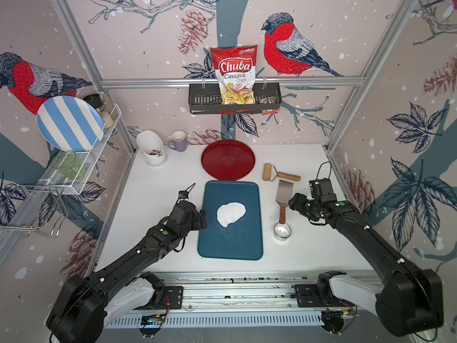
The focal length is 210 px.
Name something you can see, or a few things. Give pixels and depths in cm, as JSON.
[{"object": "green glass cup", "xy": [67, 162], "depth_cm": 71.9}, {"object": "metal spatula wooden handle", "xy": [282, 218], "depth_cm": 85.7}, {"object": "spice jar silver lid", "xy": [108, 105], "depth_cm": 86.9}, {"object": "white cutlery holder", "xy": [150, 142], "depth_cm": 109.9}, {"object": "spice jar dark lid", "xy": [96, 100], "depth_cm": 80.2}, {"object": "blue striped plate", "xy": [69, 123], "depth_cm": 74.1}]
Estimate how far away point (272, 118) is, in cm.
116.3
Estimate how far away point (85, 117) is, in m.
0.784
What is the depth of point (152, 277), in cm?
67.1
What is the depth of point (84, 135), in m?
0.775
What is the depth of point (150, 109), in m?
1.098
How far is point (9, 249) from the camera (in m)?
0.522
